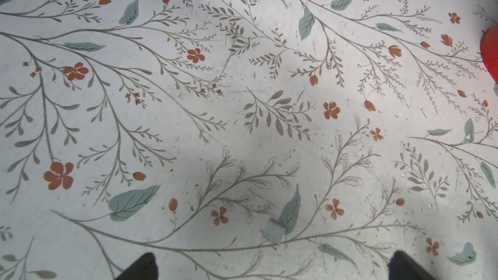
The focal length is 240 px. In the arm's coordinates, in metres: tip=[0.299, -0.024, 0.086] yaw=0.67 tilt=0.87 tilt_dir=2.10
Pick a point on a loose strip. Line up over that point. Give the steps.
Loose strip: at (274, 231)
Spot straight below the gripper: (252, 254)
Gap right in the picture ≈ 0.015 m
Gap up in the picture ≈ 0.014 m
Picture right, in the arm's axes = (cos(yaw), sin(yaw)) = (cos(0.67), sin(0.67)) = (0.784, 0.621)
Picture up, in the arm's axes = (-sin(yaw), cos(yaw)) = (-0.621, 0.784)
Move = gap right × picture right + gap up × picture up = 0.015 × (0.784, 0.621) + 0.014 × (-0.621, 0.784) = (0.003, 0.020) m
Target = tip + move = (0.299, -0.024) + (0.003, 0.020) = (0.302, -0.004) m
Length of the move = √(0.003² + 0.020²) = 0.02022 m
Lined up to begin with (within 0.02 m)? 0.02022 ≥ 0.02, so no
